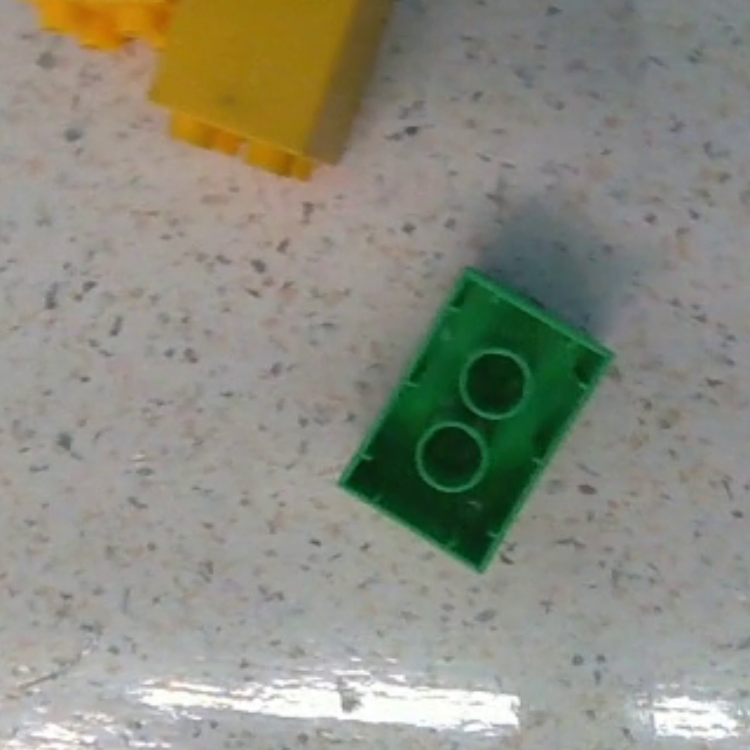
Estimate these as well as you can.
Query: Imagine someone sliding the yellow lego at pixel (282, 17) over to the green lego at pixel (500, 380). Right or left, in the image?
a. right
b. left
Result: a.
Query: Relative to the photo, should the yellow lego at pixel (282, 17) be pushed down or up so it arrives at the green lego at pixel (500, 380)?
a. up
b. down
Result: b.
